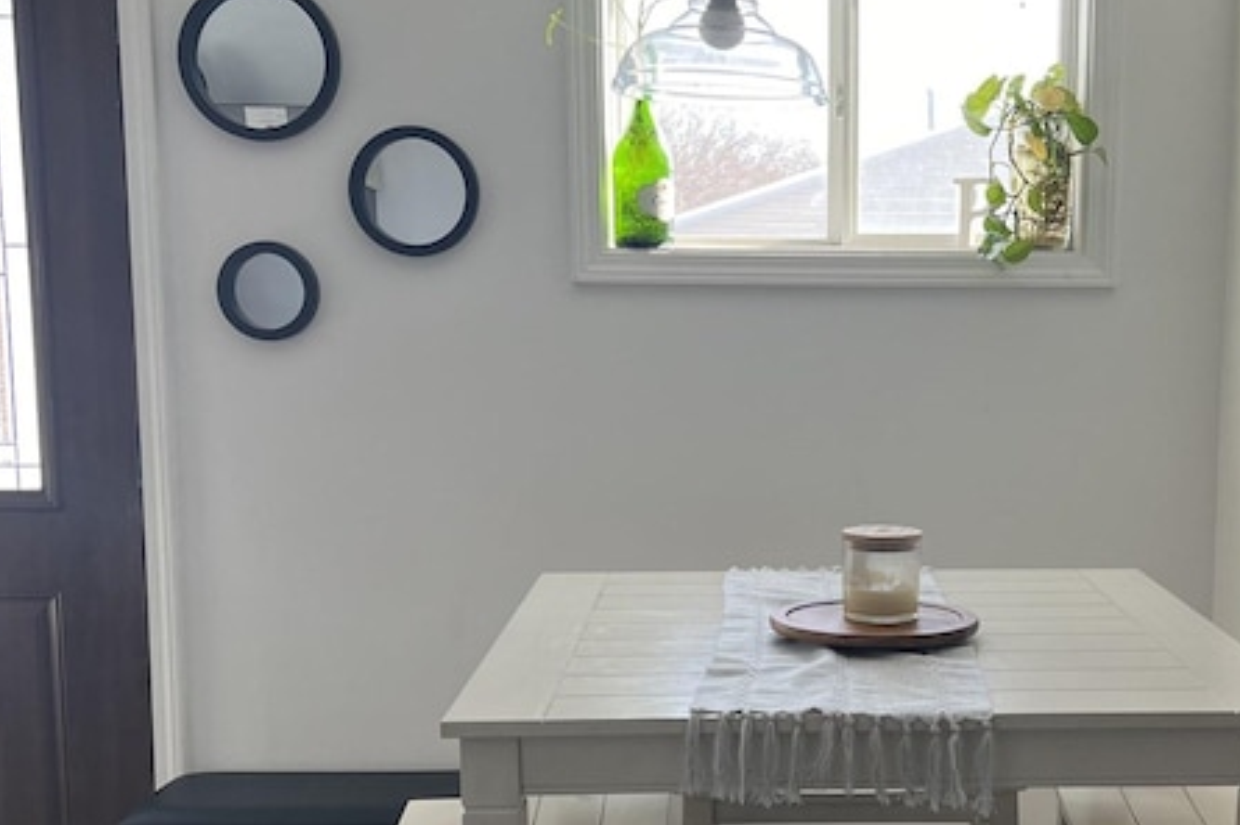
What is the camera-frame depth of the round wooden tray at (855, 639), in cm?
207.0
